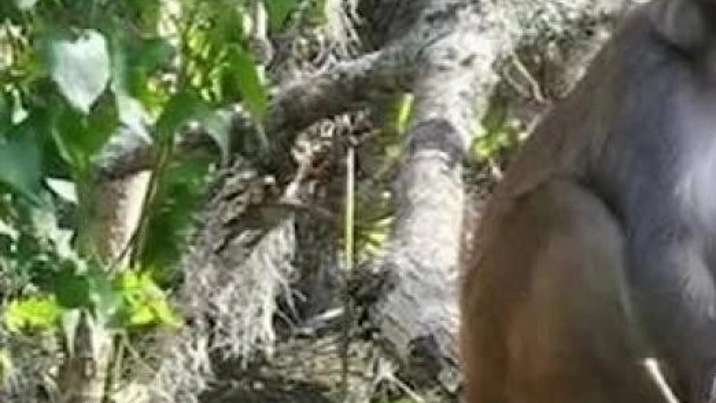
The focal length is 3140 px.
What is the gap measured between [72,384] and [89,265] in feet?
3.11

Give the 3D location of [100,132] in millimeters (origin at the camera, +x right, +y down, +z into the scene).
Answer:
(-304, -82, 3750)

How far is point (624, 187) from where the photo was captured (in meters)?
4.47

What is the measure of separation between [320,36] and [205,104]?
100 cm

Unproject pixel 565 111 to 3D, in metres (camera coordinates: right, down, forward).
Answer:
(0.30, -0.13, 4.54)

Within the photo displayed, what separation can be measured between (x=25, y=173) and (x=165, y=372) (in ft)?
3.32

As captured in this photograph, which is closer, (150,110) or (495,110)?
(150,110)

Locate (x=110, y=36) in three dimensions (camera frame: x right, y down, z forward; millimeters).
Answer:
(-291, -195, 3729)

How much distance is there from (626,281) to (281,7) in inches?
28.1

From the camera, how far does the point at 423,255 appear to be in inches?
165

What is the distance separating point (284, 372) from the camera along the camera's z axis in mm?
4601

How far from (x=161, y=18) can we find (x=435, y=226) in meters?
0.46

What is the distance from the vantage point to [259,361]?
15.2 ft

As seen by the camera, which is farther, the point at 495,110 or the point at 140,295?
the point at 495,110

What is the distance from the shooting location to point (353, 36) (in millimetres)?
5232

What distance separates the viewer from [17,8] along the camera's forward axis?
352 cm

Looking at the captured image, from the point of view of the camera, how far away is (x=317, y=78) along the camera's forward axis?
4750 mm

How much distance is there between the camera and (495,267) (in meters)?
4.49

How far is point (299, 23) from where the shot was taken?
15.8 feet

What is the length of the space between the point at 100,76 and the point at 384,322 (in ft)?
2.45
